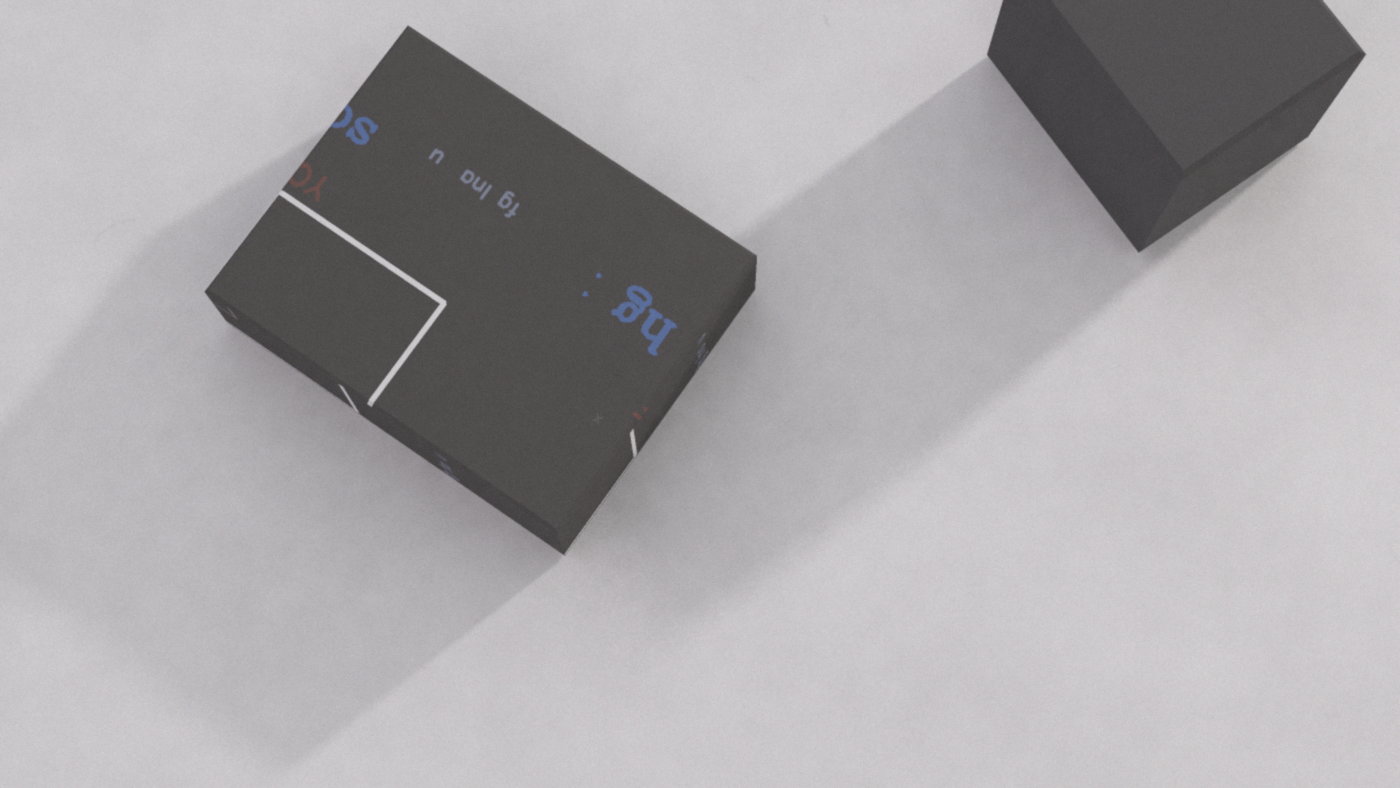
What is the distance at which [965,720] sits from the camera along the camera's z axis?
49.9cm

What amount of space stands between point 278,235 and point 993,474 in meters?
0.156

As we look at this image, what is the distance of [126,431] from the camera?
51.4 centimetres

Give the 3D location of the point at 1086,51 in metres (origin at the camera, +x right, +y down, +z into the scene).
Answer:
(0.076, -0.067, 0.479)

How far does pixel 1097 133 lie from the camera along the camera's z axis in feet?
1.637

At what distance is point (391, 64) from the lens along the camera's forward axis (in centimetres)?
50.4

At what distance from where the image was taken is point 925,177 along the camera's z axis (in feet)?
1.726

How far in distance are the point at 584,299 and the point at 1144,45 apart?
0.122 metres

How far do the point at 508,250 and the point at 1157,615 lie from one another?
0.503 ft

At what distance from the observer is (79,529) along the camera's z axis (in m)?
0.509

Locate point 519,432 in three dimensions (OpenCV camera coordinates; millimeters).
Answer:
(-36, 8, 486)

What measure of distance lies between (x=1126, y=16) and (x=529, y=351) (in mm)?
136

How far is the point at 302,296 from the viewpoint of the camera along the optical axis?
1.617 ft

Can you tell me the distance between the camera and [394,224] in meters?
0.496

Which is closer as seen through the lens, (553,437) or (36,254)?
(553,437)

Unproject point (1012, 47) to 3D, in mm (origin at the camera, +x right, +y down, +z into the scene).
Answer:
(66, -73, 513)

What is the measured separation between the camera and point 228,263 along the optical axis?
49.4cm

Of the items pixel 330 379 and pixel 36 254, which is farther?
pixel 36 254

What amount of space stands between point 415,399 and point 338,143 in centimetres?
5.7
